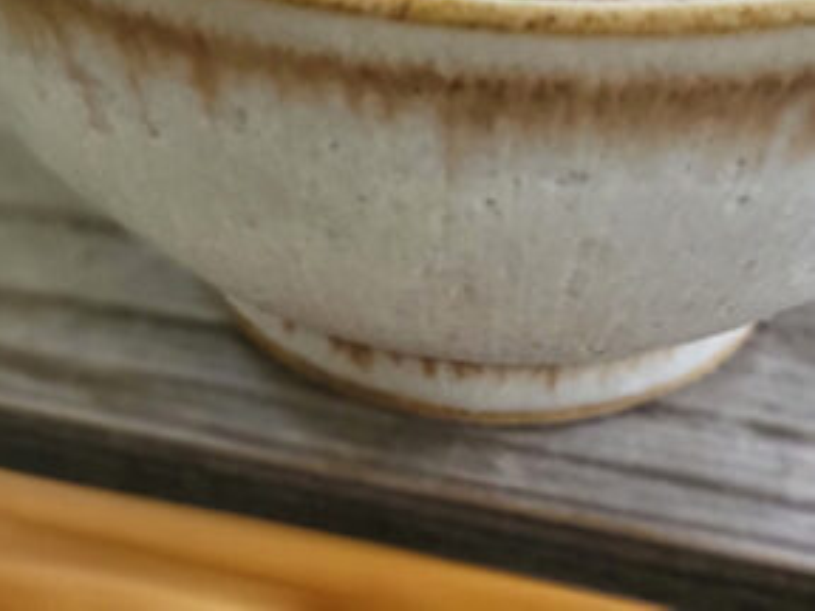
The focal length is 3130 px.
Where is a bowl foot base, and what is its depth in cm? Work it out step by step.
Location: (485, 383)
Edges: (241, 326), (717, 366)
Size in pixels = sqrt((717 - 241)**2 + (366 - 326)**2) = 478 px
True size ~ 4.6 cm
Distance from the camera = focal length * true size / size in pixels = 3130 * 4.6 / 478 = 30.1 cm
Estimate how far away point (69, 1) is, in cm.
26.0
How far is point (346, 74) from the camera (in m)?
0.250
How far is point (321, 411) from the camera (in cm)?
30.8
